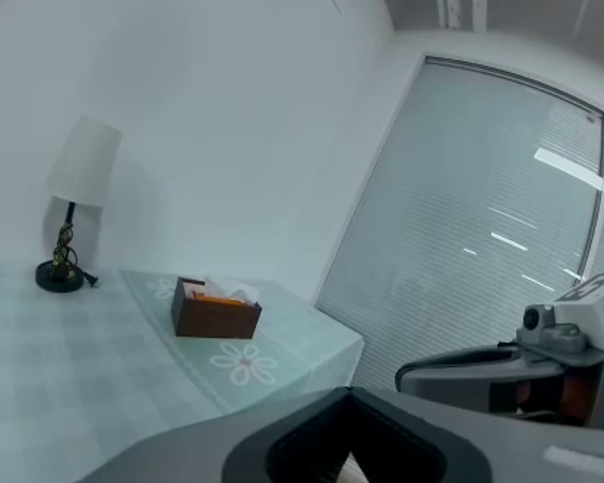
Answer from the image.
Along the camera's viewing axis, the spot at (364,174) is 1.099 meters out.
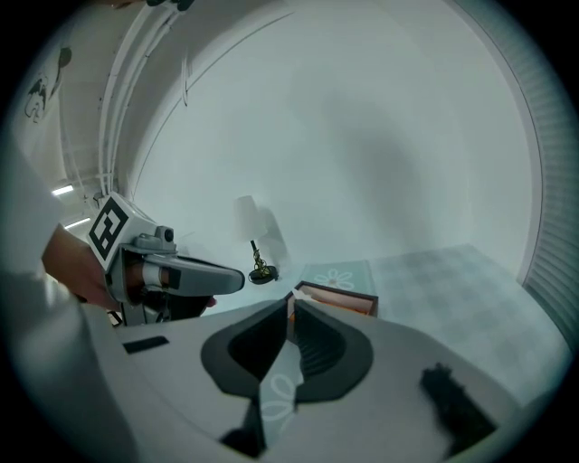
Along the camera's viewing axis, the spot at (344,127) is 0.424 meters out.
